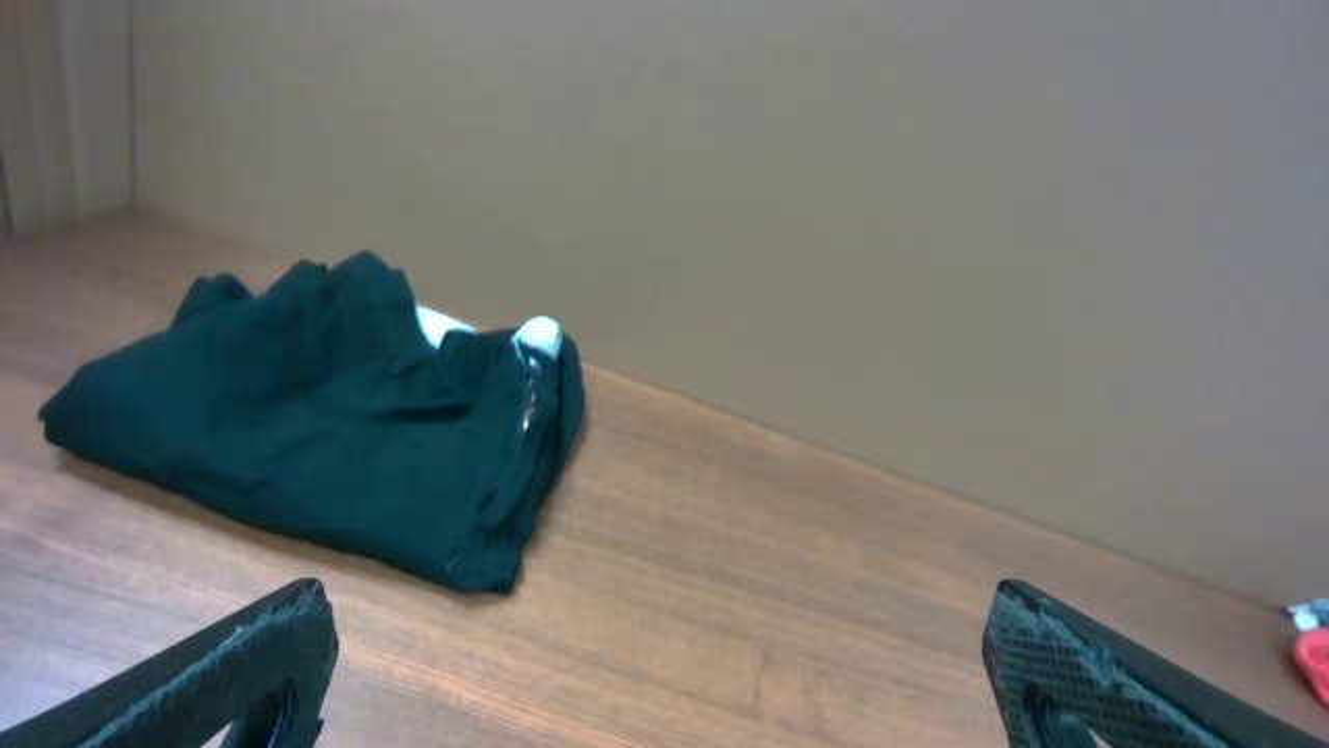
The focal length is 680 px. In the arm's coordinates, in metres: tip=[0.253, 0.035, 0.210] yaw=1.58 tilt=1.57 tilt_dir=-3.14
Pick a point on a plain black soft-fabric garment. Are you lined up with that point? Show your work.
Plain black soft-fabric garment: pixel (376, 445)
Going straight down, the gripper lands: below the image
Error right in the image ≈ -0.115 m
Error up in the image ≈ 0.264 m
Image right, in the arm's axes = (cos(yaw), sin(yaw)) = (cos(1.58), sin(1.58)) = (-0.009, 1.000)
Image up, in the arm's axes = (-sin(yaw), cos(yaw)) = (-1.000, -0.009)
Move = error right × image right + error up × image up = -0.115 × (-0.009, 1.000) + 0.264 × (-1.000, -0.009) = (-0.263, -0.117) m
Target = tip + move = (0.253, 0.035) + (-0.263, -0.117) = (-0.010, -0.082) m
Length of the move = √((-0.263)² + (-0.117)²) = 0.288 m
Lined up (within 0.02 m)? 0.288 ≥ 0.02, so no
